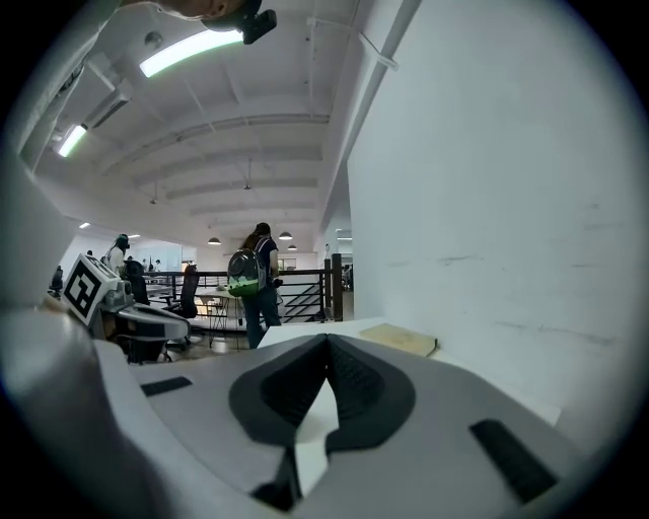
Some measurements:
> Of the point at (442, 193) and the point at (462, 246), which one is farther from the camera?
point at (442, 193)
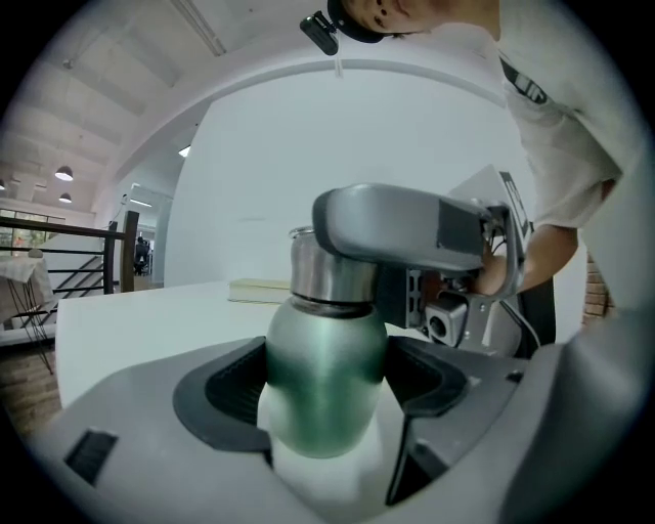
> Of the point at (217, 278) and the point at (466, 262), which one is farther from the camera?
point at (217, 278)
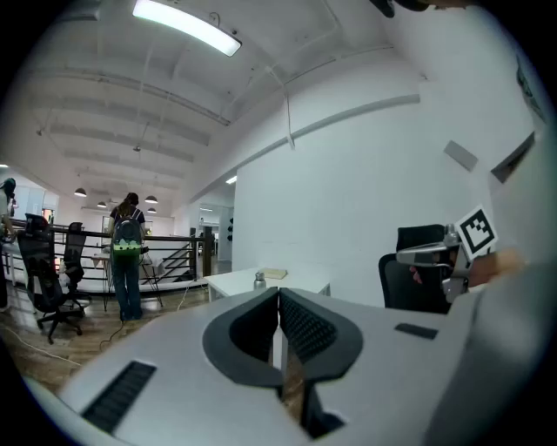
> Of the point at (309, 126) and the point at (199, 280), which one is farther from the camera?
point at (199, 280)
